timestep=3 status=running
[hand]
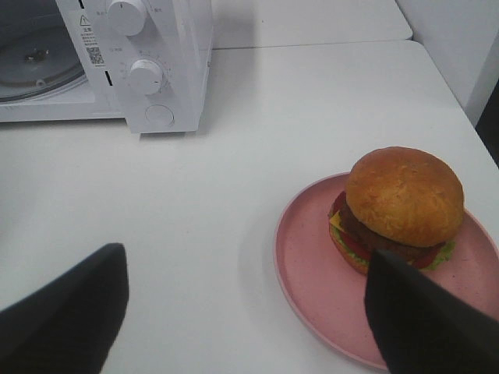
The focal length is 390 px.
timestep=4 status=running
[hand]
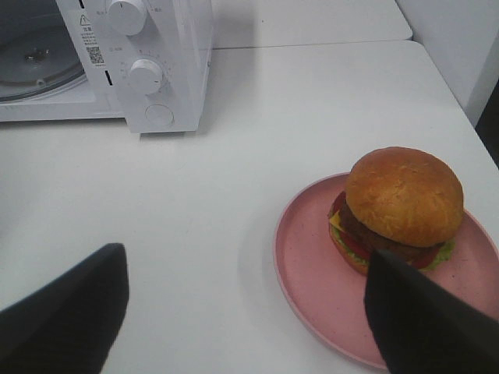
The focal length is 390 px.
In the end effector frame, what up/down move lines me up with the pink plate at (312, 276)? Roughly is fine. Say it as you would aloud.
down fifteen centimetres

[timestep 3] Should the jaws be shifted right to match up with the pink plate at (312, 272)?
yes

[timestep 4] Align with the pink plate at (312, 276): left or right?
right

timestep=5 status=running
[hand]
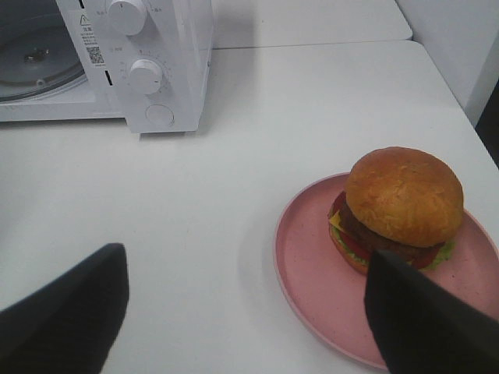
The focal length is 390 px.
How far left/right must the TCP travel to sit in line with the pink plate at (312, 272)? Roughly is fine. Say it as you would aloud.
right six centimetres

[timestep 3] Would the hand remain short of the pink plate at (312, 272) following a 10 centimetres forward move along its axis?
yes

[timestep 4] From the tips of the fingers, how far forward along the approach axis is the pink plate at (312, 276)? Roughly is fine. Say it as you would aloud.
twenty centimetres

